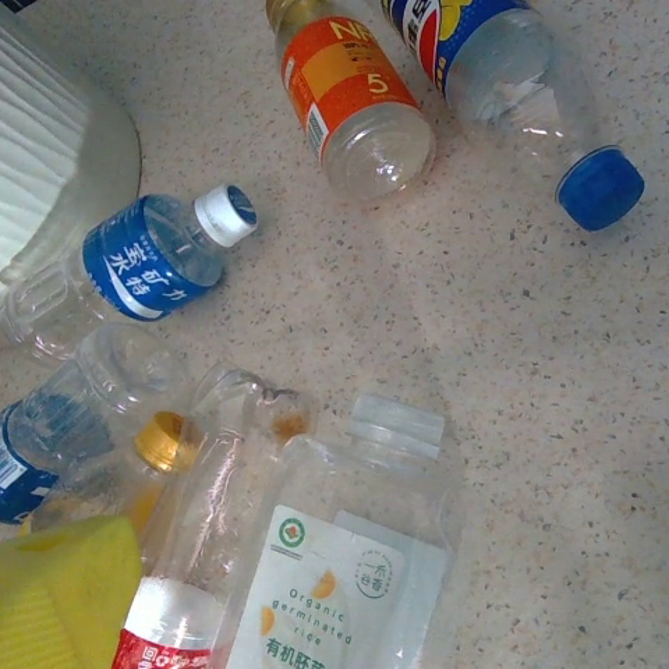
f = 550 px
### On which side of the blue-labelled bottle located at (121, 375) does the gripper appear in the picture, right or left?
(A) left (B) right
B

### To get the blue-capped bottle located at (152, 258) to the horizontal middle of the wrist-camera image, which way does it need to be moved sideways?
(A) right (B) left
A

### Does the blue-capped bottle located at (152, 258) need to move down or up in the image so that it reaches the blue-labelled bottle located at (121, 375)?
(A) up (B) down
B

